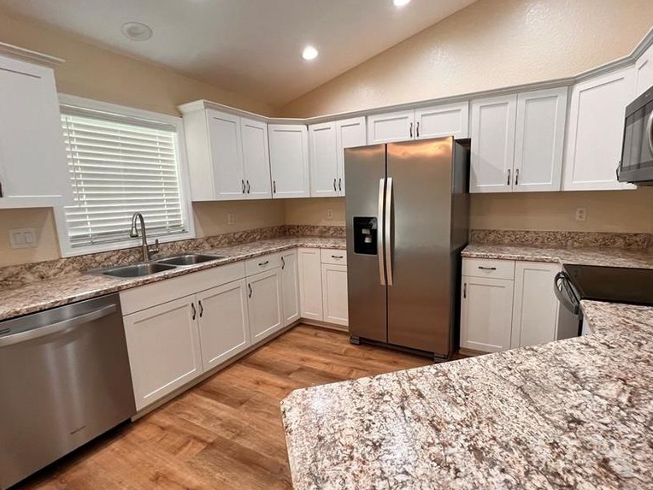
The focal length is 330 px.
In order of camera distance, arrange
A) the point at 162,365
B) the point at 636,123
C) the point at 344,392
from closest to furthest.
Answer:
the point at 344,392
the point at 636,123
the point at 162,365

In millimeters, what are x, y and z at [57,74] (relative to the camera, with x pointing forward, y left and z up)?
(2298, 1775, 1131)

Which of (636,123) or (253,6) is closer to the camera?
(636,123)

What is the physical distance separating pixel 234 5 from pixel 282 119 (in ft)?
4.17

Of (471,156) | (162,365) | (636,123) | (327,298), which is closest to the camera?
(636,123)

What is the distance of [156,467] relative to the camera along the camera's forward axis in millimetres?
1836

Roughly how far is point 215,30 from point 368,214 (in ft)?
6.08

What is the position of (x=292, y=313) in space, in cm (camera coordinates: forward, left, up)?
(356, 35, -74)

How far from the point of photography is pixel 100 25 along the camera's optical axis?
2.29m

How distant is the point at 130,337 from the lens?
212cm

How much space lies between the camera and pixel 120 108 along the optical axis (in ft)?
8.62

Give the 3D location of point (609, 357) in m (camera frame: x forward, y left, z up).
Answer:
(0.89, -0.82, -0.32)

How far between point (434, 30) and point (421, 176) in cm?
160

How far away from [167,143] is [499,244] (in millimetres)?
3176

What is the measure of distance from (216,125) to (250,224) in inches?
45.6

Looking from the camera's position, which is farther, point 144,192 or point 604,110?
point 144,192

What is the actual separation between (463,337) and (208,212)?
2676mm

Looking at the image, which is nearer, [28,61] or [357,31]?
[28,61]

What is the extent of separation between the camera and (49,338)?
1768mm

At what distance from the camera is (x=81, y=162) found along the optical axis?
98.1 inches

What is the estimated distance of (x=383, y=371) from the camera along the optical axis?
8.87 ft

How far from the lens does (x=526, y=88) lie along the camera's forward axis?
246 cm

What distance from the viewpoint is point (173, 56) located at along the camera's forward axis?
2.77 meters
